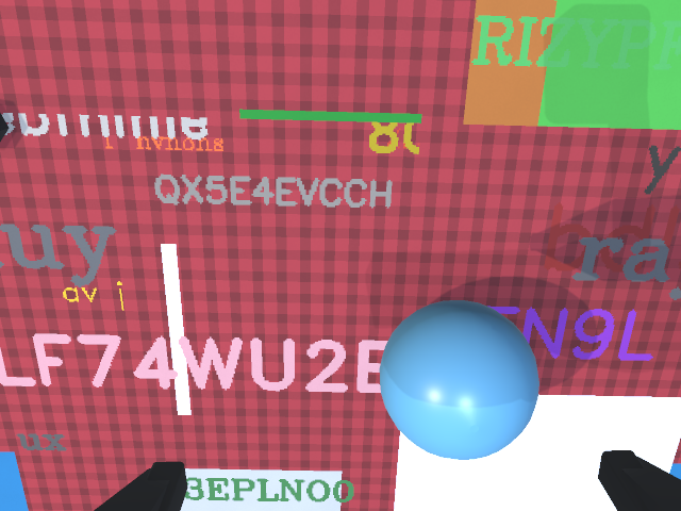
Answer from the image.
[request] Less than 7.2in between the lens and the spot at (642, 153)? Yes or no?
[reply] no
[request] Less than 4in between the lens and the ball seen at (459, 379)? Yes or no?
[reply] no
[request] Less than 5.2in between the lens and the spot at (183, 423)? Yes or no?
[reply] no
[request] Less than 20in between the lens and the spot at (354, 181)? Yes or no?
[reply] yes
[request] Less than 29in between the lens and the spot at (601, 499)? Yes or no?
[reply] yes
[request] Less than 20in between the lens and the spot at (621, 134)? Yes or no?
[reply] yes
